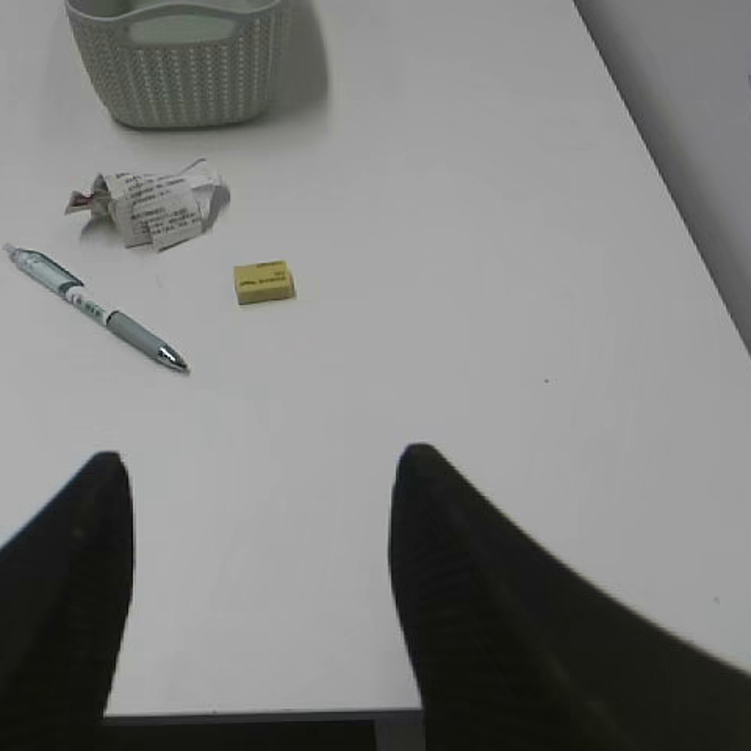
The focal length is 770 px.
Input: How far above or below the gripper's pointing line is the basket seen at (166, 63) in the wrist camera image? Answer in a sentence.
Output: The up/down offset of the basket seen at (166, 63) from the tool axis, in the gripper frame, is 0.035 m up.
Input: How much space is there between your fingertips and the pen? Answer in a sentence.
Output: From the fingertips, the distance to the pen comes to 0.361 m.
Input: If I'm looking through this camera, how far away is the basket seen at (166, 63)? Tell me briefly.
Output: The basket seen at (166, 63) sits 0.487 m from the camera.
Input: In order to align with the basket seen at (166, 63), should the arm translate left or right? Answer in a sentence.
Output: The lateral correction needed for the basket seen at (166, 63) is to the left.
